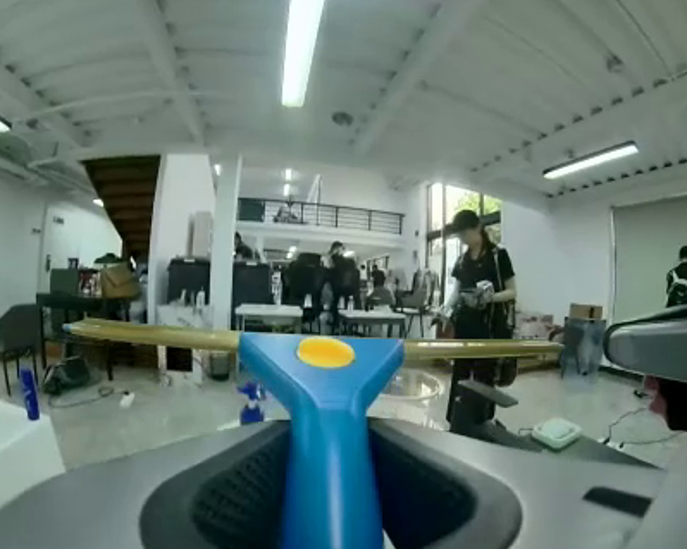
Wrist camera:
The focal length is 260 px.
Can you tell how far the point at column 112, row 164 is from the camera in metres? Answer: 3.09
how far away is the point at column 489, row 114 from the camera in this shot
(in metres) Answer: 2.52
Which is the closer of the two, the point at column 142, row 203 or the point at column 228, row 212? Answer: point at column 228, row 212
Depth to the point at column 491, row 171, please. (in metres) Answer: 3.64
Say which is nearer to the lens: the point at column 562, row 274 or the point at column 190, row 296. Answer: point at column 190, row 296
What is the true 3D distance from the point at column 142, row 203 to the point at column 562, row 274 in metres? Answer: 7.42
The point at column 489, row 114 from the point at column 491, row 171, distance in metres? Answer: 1.30
